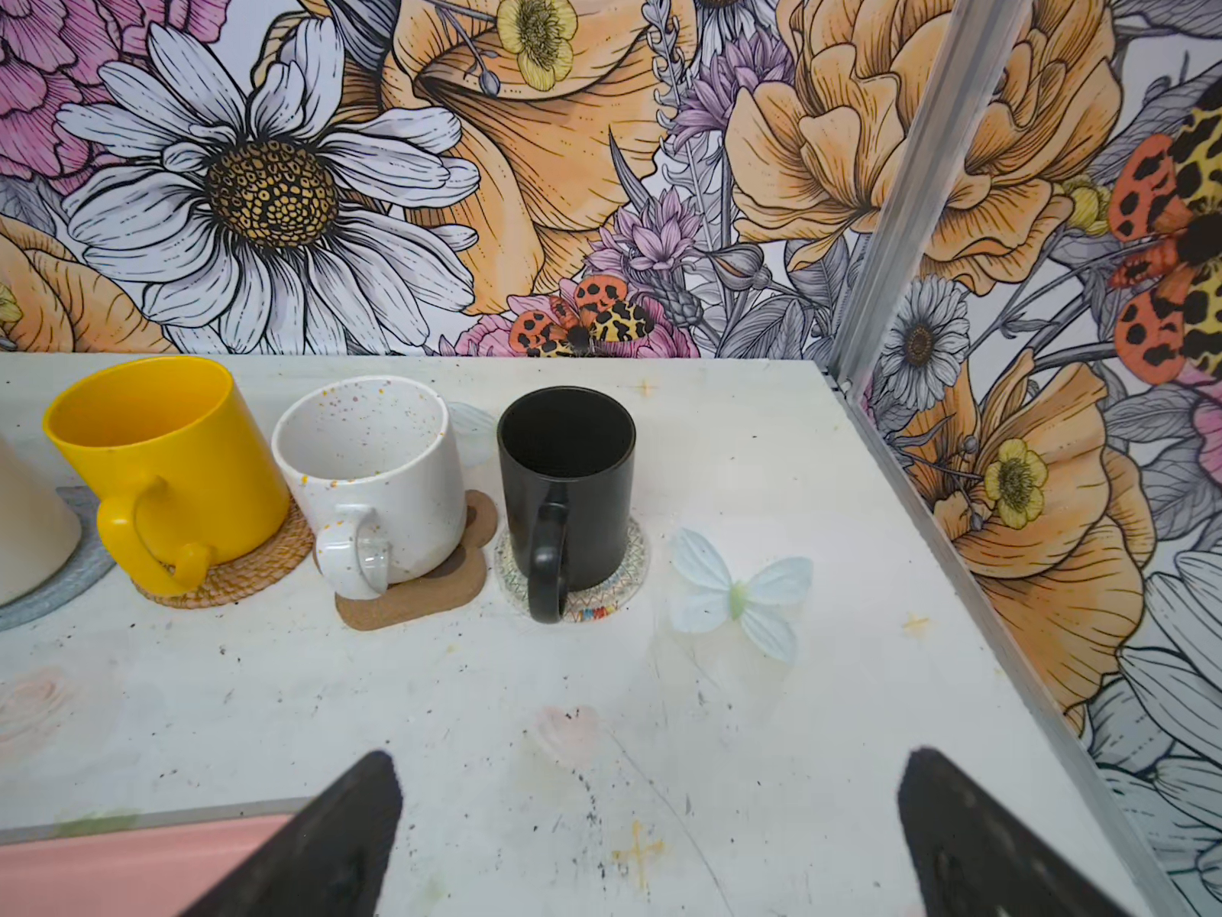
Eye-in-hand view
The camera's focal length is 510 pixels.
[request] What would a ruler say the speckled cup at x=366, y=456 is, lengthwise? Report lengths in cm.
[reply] 12.0 centimeters.
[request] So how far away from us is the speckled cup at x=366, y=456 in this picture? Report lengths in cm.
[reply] 34.3 centimeters.
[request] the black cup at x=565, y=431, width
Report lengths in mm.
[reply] 73 millimeters.
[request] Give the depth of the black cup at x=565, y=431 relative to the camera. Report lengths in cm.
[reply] 34.0 centimeters.
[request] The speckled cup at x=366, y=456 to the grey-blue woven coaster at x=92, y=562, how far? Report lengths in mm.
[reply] 175 millimeters.
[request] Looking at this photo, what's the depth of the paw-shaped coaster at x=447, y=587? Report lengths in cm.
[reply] 33.3 centimeters.
